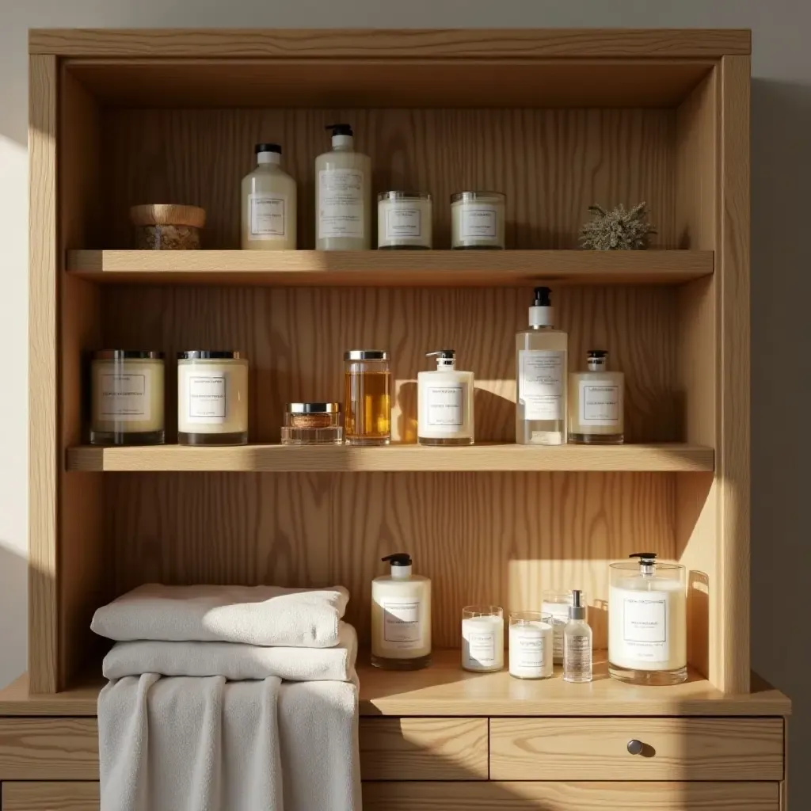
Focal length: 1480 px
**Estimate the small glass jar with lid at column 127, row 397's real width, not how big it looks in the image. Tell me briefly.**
It's about 0.10 meters across.

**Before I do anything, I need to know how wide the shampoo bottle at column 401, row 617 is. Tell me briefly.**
I'd estimate 0.09 meters.

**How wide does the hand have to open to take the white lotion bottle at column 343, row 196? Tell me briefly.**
Just about 0.08 meters.

